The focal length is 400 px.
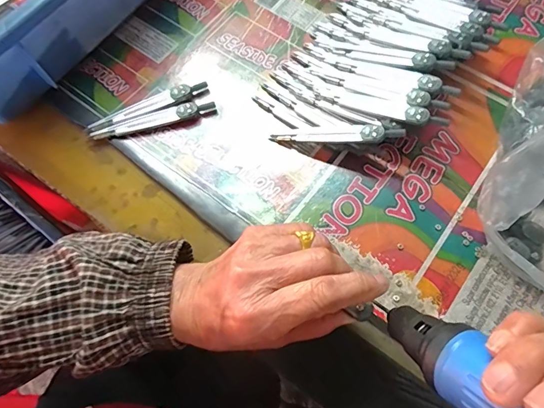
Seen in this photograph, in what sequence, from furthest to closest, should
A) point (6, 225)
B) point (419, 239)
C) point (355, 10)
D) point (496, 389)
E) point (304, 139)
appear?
point (6, 225), point (355, 10), point (304, 139), point (419, 239), point (496, 389)

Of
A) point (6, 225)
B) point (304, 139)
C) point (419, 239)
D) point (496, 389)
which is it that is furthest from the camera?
point (6, 225)

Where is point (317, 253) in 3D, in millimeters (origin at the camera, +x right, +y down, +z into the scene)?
(26, 28, 222)

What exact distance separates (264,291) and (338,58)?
0.232 m

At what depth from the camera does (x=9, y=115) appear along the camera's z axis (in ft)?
1.203

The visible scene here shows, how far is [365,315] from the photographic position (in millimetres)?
244

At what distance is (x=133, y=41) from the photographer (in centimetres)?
40.1

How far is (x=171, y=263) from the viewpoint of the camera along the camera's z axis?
0.275m

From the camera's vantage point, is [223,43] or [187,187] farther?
[223,43]

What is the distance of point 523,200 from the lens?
28.3cm

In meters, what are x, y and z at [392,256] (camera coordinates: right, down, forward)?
(0.093, 0.040, 0.298)

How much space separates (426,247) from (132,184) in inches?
9.66

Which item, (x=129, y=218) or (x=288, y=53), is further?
(x=288, y=53)

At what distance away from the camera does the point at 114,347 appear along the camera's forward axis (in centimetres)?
25.6

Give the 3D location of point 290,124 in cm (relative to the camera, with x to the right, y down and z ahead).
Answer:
(1.7, -6.9, 34.7)

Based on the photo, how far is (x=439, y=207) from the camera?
310 millimetres

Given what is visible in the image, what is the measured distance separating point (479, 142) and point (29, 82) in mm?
389

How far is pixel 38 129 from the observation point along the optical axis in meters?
0.371

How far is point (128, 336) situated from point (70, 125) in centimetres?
20.7

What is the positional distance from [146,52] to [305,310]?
310 millimetres

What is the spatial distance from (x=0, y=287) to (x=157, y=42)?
0.839 feet

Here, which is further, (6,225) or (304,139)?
(6,225)

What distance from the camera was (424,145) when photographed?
1.086ft
